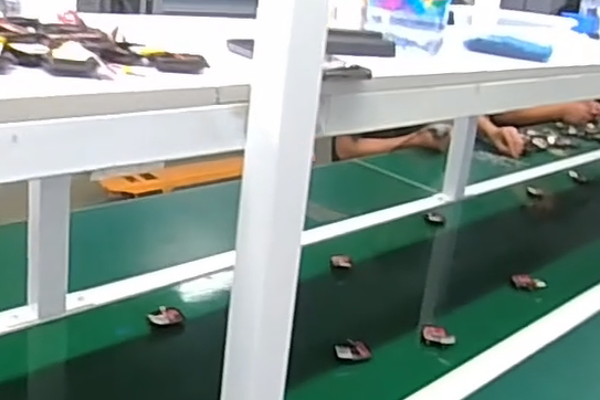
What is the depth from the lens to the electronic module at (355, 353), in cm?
89.2
